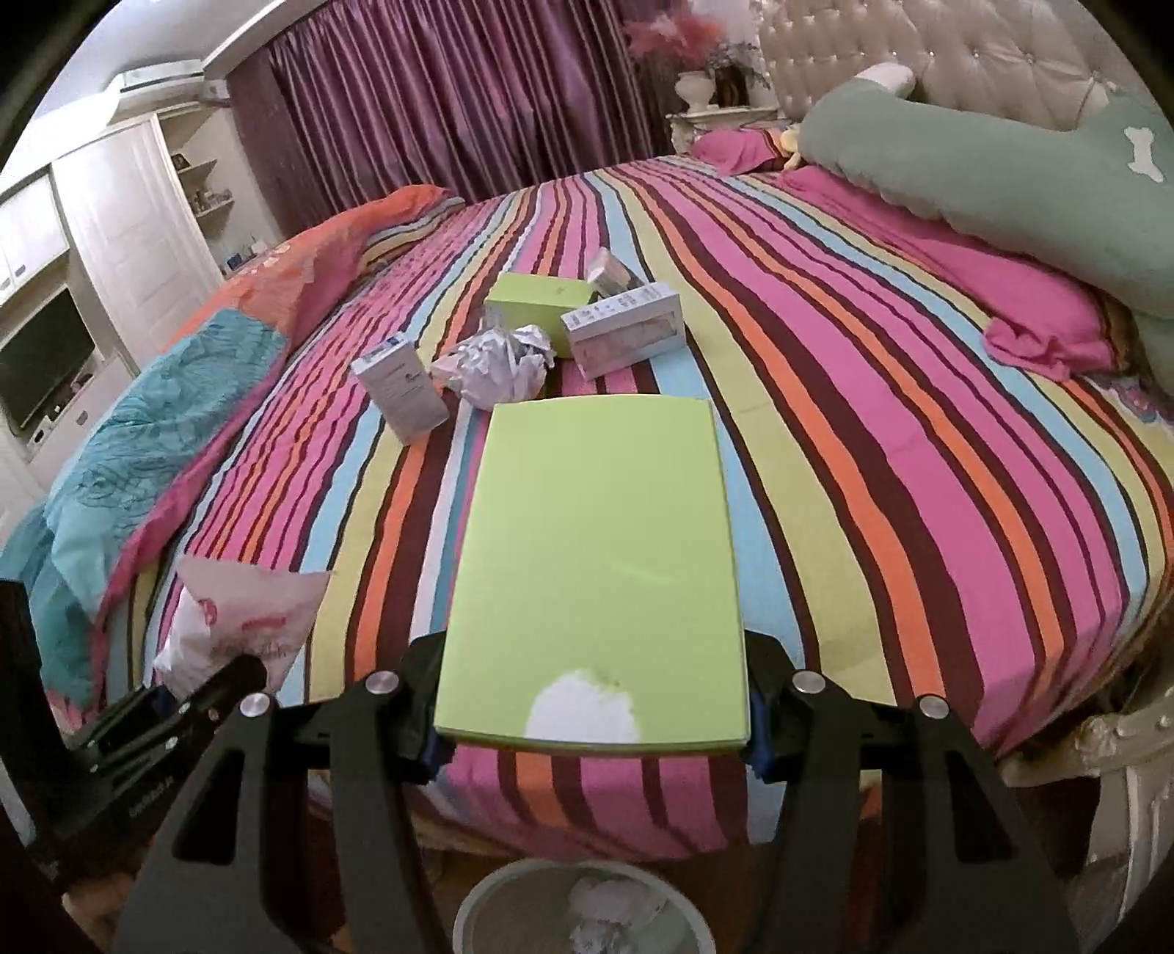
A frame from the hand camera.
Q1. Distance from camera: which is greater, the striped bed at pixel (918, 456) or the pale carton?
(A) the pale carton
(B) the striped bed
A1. A

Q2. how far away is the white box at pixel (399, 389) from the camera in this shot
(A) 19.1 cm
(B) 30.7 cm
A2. B

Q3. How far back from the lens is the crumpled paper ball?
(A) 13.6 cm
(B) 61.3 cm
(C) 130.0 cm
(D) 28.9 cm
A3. D

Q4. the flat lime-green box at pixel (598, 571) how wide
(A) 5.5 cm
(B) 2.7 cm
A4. A

